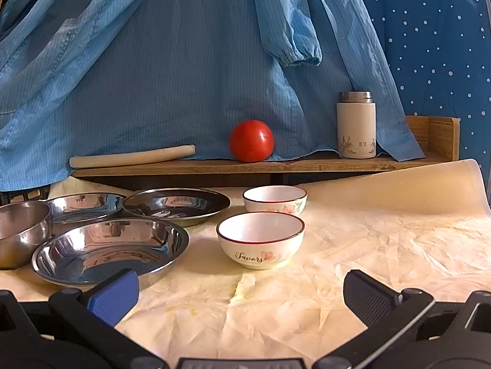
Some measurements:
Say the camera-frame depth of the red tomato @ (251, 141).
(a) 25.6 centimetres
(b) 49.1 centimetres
b
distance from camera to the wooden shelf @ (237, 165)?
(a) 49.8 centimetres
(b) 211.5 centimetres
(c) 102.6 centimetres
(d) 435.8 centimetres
a
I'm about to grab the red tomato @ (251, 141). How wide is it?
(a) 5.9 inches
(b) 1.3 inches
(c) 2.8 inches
c
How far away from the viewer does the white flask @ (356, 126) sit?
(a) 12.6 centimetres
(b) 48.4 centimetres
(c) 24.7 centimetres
b
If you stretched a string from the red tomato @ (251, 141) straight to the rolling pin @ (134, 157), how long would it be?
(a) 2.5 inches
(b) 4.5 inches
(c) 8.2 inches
c
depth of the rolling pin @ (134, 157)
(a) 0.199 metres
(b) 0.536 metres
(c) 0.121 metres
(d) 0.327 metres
b
